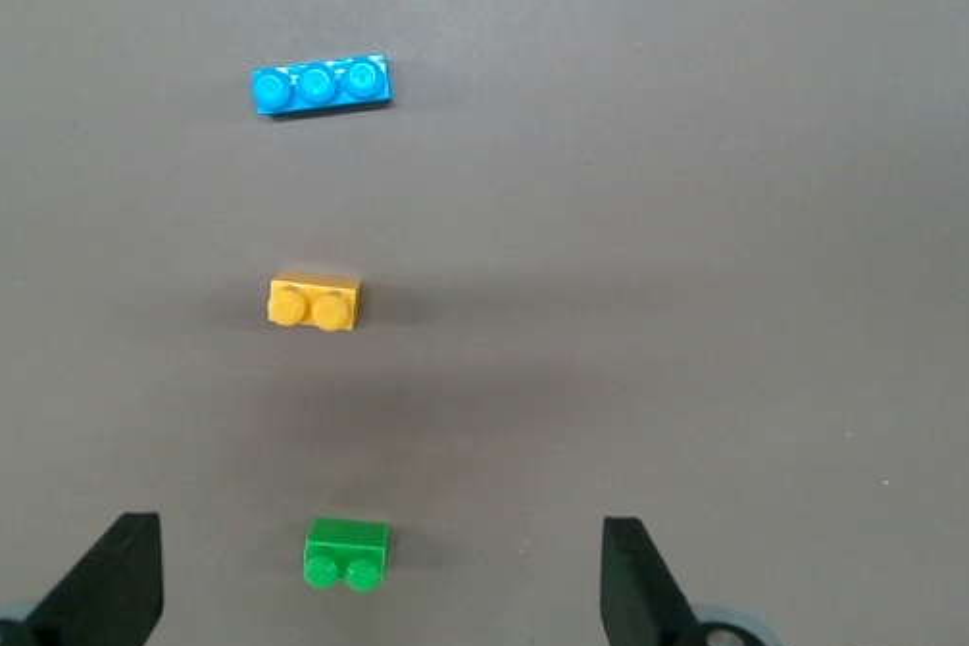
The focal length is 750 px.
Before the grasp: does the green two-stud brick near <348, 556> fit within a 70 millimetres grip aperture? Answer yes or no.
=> Yes.
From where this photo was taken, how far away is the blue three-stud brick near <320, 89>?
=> 511 millimetres or so.
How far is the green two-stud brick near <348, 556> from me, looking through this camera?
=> Maybe 574 millimetres.
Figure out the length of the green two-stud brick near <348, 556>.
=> I'd put the green two-stud brick near <348, 556> at 65 millimetres.
